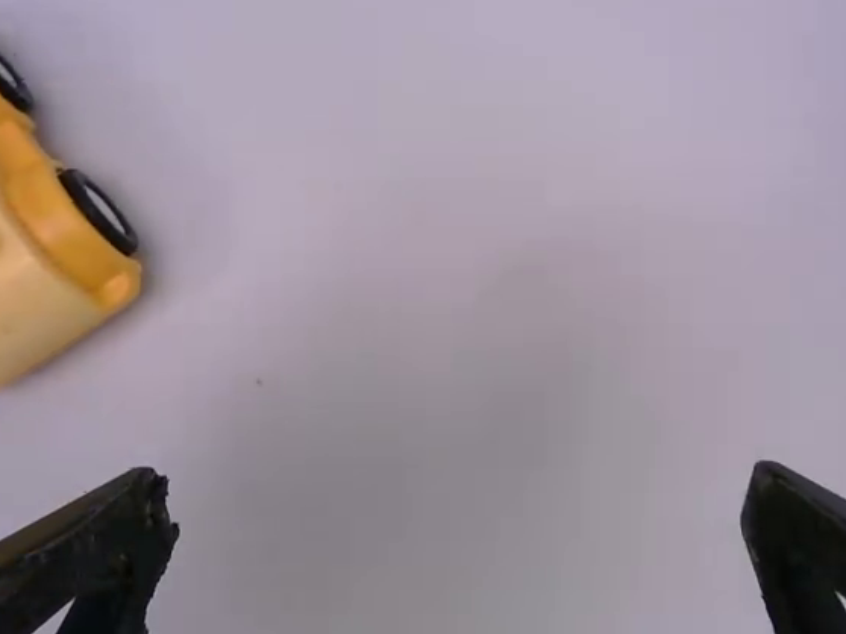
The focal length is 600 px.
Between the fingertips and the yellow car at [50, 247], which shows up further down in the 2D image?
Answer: The fingertips.
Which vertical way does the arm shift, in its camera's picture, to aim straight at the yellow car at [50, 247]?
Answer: Up.
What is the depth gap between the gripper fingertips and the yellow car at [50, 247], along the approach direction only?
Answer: 5.6 cm.
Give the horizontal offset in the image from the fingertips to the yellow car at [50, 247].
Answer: Left 9.4 cm.
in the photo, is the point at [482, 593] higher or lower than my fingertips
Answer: Lower.
